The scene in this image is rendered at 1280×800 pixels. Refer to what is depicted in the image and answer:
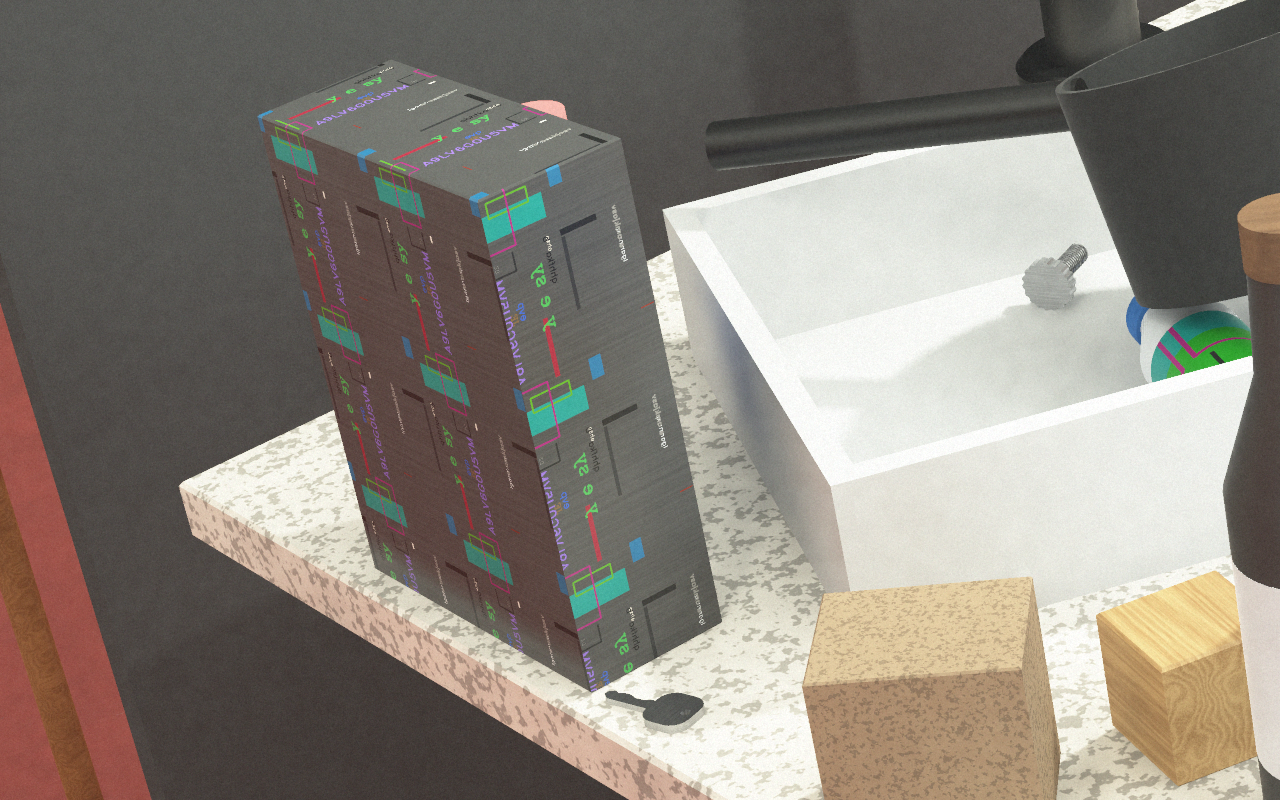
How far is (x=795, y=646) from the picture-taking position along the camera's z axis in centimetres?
129.4

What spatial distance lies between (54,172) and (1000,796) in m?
0.645

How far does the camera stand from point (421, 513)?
135.4 cm

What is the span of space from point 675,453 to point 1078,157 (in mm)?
338

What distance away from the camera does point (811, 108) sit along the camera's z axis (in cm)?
183.6

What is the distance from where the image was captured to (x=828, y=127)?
145.1 centimetres

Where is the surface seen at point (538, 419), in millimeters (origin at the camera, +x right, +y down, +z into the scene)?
(-38, 7, 1242)

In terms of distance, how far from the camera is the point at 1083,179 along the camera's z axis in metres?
1.538

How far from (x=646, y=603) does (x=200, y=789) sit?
494 millimetres

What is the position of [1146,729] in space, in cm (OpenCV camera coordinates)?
(17.7, 11.5, 116.9)

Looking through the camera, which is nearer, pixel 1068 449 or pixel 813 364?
pixel 1068 449

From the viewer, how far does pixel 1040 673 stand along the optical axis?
1.156 m

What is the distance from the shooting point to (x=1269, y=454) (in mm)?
1028

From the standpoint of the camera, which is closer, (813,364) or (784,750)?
(784,750)

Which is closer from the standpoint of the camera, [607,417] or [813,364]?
[607,417]

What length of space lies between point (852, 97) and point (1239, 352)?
1.807ft

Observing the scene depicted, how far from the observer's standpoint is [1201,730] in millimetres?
1152

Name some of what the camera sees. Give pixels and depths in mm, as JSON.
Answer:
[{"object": "key", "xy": [662, 710], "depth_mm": 1264}, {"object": "block", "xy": [1180, 677], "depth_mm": 1141}]
